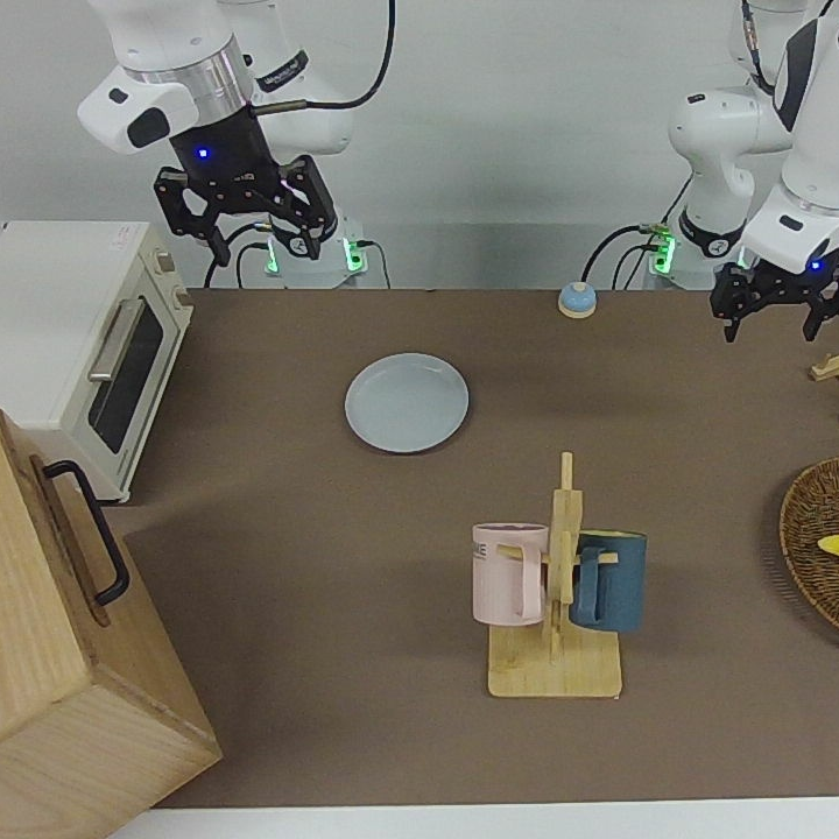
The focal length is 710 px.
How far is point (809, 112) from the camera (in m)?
0.60
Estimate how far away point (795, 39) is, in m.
0.65
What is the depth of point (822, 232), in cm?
64.3
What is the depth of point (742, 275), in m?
0.76
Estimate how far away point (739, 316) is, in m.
0.79
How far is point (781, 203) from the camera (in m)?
0.66
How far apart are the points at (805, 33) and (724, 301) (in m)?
0.26
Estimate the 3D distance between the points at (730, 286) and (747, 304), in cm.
4.2
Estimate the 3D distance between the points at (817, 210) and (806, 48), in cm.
14.0
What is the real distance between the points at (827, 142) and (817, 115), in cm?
2.4
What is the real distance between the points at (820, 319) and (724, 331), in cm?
10.6
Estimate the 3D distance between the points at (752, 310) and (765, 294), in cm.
2.2
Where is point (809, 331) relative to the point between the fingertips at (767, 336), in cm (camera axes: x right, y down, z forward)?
4.3, -0.4, -1.5
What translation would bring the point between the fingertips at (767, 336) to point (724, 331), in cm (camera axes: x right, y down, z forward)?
-5.6, -0.3, -1.8
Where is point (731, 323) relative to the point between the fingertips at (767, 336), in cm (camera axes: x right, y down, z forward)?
-5.1, -1.1, -2.8
